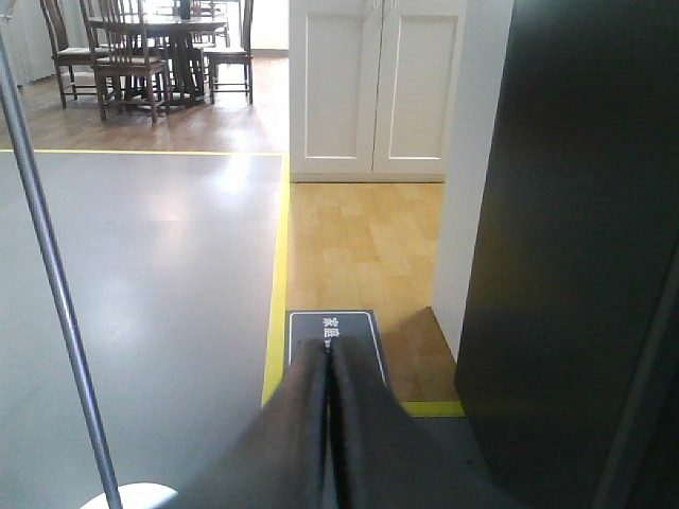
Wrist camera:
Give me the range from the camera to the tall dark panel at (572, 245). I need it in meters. 0.78 metres
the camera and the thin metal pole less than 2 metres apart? yes
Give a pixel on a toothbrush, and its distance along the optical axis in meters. not in the image
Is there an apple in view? no
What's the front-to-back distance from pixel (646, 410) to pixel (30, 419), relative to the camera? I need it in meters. 0.74 metres
